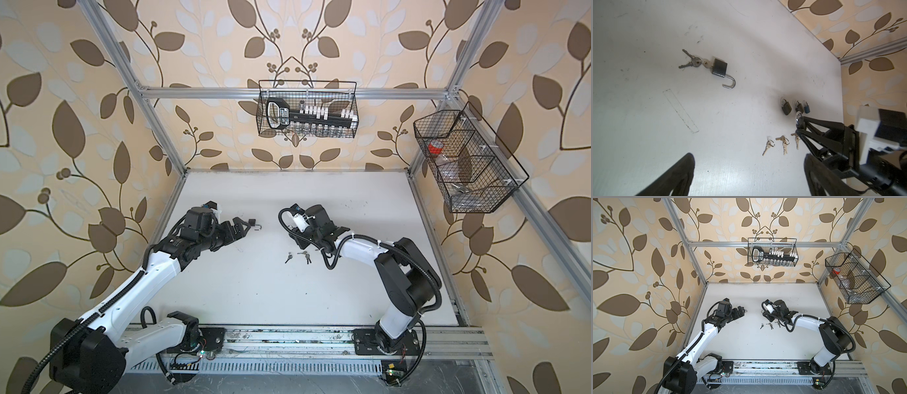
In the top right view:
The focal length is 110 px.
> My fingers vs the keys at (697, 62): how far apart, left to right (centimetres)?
left 11 cm
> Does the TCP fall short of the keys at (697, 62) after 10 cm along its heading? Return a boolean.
true
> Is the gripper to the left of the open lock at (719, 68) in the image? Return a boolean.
false
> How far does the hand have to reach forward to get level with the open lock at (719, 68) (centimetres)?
approximately 18 cm
